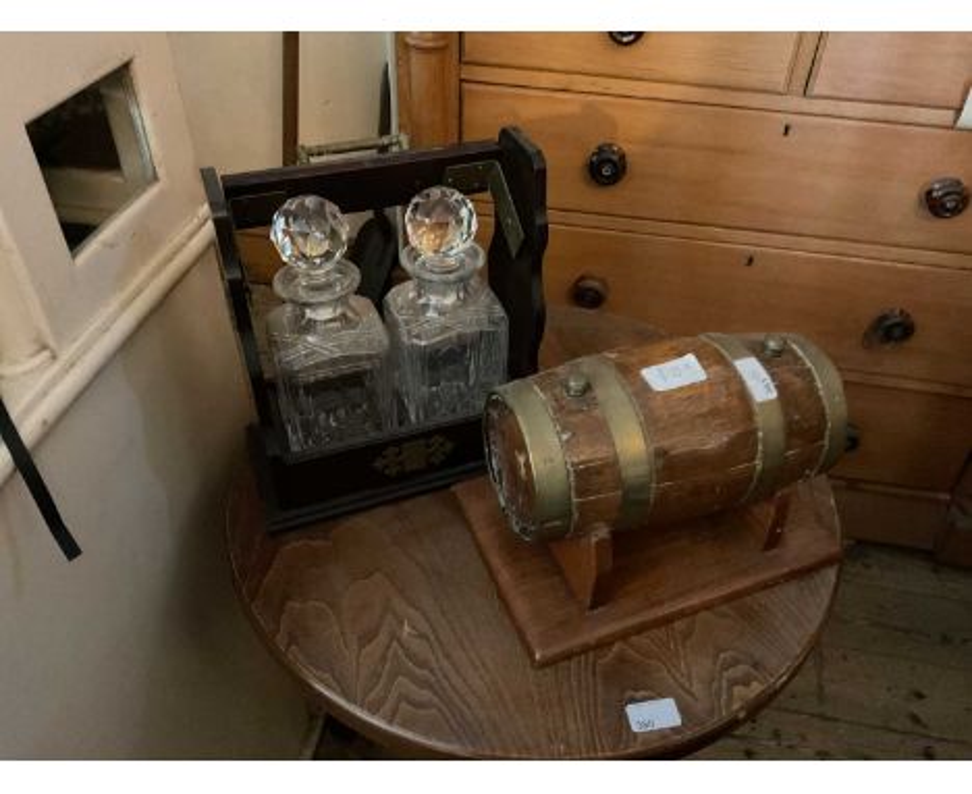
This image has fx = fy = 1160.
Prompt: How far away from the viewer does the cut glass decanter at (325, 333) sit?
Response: 0.890 meters

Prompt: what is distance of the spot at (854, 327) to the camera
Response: 1.283 meters

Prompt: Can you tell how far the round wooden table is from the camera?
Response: 0.857 meters

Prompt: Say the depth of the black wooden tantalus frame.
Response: 0.905 meters

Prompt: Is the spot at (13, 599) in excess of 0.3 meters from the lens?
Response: Yes

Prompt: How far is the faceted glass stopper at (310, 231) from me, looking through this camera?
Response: 0.860 meters

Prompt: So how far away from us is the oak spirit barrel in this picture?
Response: 0.822 meters

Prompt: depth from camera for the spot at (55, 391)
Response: 0.815 meters

